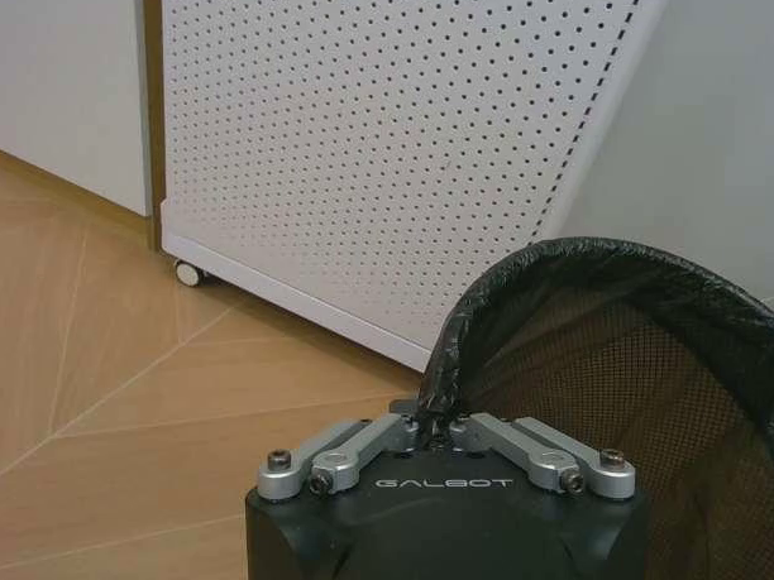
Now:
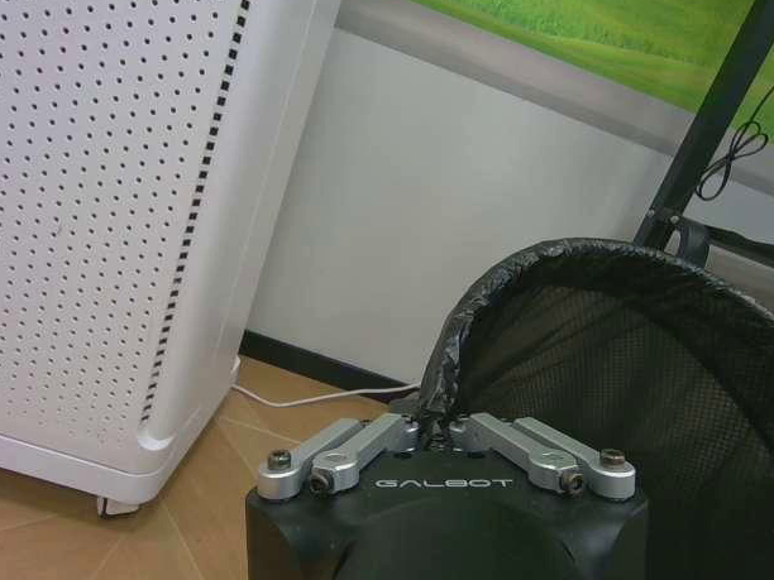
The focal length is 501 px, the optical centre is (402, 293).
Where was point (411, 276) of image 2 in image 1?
[711, 197]
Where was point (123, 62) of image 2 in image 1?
[526, 2]
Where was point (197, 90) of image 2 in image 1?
[598, 24]
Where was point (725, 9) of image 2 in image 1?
out of view
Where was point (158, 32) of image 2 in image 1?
out of view
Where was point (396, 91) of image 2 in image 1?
out of view
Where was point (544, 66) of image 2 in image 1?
out of view
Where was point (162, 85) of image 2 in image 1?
[564, 22]
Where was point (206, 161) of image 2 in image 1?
[590, 96]
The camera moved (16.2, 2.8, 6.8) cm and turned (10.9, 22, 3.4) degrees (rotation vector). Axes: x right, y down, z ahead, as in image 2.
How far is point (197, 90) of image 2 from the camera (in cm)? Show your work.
Same point in image 1: (598, 24)
Lens distortion: small
Corrected for the turn = (598, 24) rotated by (-10.9, -22, -3.4) degrees = (378, 145)
Parallax in x = 378 − 197 = 181 px
Pixels from centre = 378 − 402 = -24 px
Depth = (focal length × move right − pixels from centre × move ahead) / parallax = (501 × 16.2 − (-24) × 6.8) / 181 = (8116.2 − (-163.2)) / 181 = 8279.4 / 181 = 45.7 cm
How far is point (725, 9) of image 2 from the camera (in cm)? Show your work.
Same point in image 1: out of view, so can't triangulate
Depth by eye ≈ 88.1 cm
